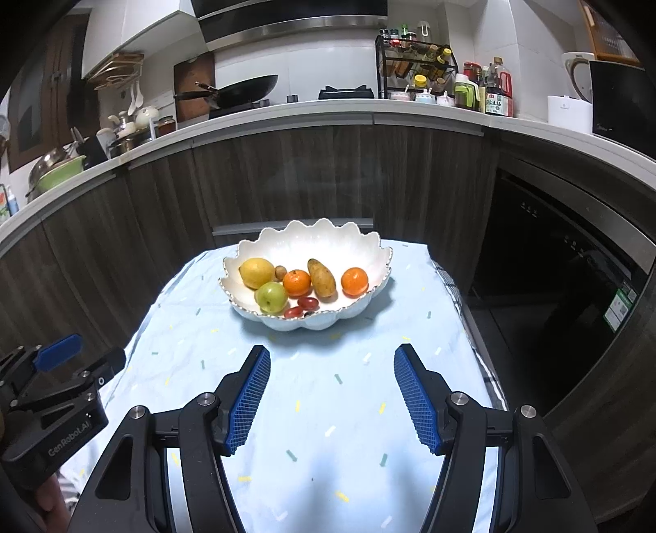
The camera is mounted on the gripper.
If the lemon were put where the wok is and the wok where the lemon is, would the wok be moving away from the camera?
no
Suppose a radar at the camera lens pinged once. Would the echo off the wok arrive after the echo off the green apple?
yes
